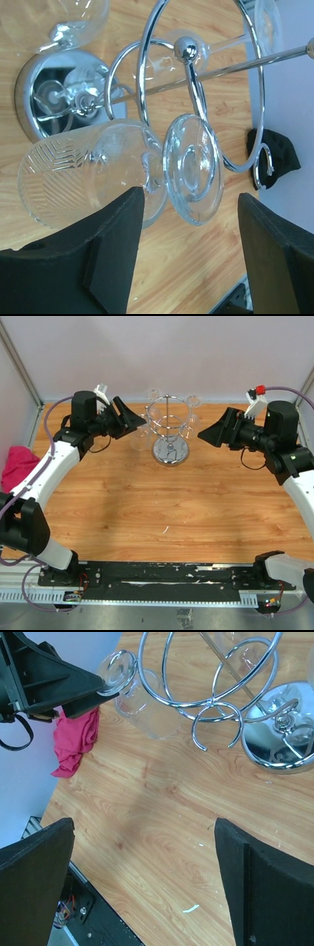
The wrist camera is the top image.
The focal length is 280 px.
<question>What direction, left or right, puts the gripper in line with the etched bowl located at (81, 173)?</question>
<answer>Left</answer>
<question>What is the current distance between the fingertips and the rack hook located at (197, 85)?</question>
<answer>About 6.1 centimetres</answer>
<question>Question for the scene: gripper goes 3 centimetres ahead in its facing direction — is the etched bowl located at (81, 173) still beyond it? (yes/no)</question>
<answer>No</answer>
